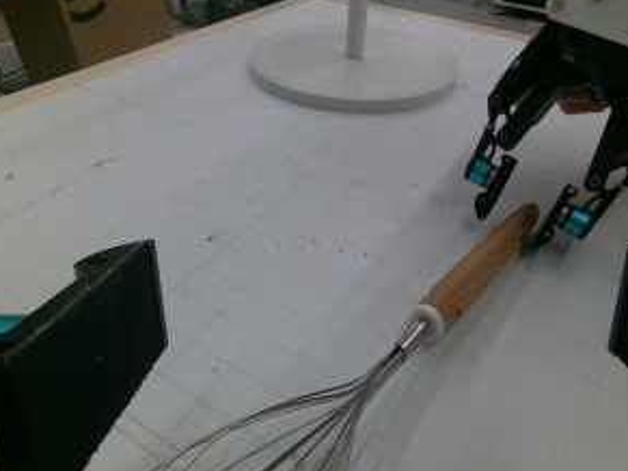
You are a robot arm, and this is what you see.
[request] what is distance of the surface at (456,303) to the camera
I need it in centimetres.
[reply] 21.3 centimeters
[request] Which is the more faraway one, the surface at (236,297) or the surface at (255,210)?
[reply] The surface at (255,210)
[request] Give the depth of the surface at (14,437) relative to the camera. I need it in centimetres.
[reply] 5.8 centimeters
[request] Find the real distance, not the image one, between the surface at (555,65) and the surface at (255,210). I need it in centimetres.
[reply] 19.1 centimeters
